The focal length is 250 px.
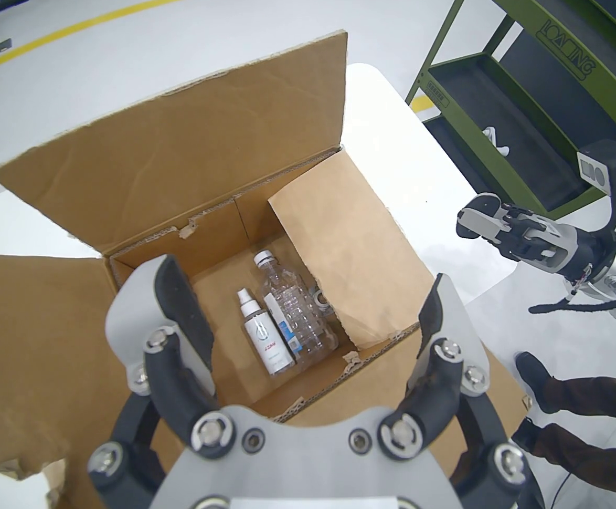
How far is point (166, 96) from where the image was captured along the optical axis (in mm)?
183

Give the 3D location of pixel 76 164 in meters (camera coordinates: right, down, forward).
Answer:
(-0.176, -0.069, 0.184)

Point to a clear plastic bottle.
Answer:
(297, 312)

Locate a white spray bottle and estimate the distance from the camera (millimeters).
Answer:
(261, 334), 348 millimeters

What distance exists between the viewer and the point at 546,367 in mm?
1040

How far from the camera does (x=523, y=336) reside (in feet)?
3.54

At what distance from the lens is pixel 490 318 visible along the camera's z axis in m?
1.10

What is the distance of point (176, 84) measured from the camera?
1.34 metres

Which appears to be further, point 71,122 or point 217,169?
point 71,122

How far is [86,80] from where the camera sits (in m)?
1.29

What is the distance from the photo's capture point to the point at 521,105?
0.92 meters

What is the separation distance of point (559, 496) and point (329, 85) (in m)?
1.75

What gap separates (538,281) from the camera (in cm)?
117.9

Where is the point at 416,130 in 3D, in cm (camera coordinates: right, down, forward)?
(24.7, -28.3, 56.9)

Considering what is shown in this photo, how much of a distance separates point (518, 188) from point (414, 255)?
2.438 feet

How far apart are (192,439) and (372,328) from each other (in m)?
0.25

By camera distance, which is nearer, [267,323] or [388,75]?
[267,323]

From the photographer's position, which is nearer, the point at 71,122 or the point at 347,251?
the point at 347,251

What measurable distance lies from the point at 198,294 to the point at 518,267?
145.4cm
